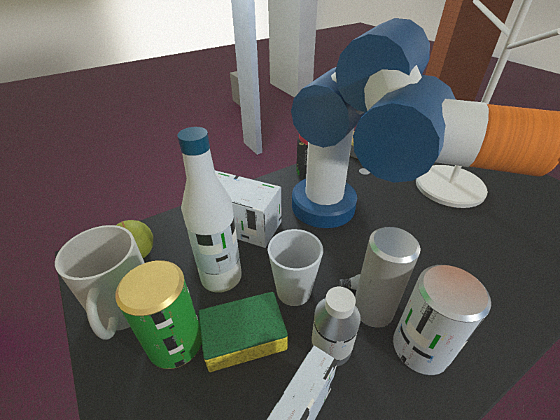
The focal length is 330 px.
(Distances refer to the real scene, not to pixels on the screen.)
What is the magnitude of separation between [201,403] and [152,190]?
195.6 cm

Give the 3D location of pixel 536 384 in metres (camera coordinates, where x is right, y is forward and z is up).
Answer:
(0.952, 1.207, -0.648)

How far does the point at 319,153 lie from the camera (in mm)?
490

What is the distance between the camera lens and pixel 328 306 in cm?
33.0

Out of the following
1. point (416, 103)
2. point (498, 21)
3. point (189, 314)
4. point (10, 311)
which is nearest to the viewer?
point (416, 103)

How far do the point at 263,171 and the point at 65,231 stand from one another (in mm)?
1248

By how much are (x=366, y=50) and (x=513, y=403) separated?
1.392 metres

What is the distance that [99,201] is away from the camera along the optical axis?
2043 mm

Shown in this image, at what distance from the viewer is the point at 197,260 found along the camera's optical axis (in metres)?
0.427

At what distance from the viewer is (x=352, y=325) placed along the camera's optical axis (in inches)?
13.25

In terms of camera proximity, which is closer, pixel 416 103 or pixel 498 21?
pixel 416 103

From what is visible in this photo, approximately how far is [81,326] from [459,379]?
46.6cm

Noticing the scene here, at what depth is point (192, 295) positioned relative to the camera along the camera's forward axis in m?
0.456

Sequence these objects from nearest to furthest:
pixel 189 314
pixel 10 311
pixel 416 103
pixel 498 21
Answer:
pixel 416 103, pixel 189 314, pixel 498 21, pixel 10 311

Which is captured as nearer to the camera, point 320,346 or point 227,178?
point 320,346

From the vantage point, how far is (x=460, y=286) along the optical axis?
0.318 m

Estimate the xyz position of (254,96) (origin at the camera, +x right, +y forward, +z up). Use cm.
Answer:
(-16.9, 215.7, 75.0)

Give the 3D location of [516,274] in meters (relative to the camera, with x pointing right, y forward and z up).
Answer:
(0.349, 0.480, -0.094)

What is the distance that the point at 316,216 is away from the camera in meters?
0.538

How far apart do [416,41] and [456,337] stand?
32.2cm

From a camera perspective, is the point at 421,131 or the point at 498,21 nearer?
the point at 421,131

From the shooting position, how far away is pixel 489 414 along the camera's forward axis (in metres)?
1.134

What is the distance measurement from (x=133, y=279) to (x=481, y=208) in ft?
1.910
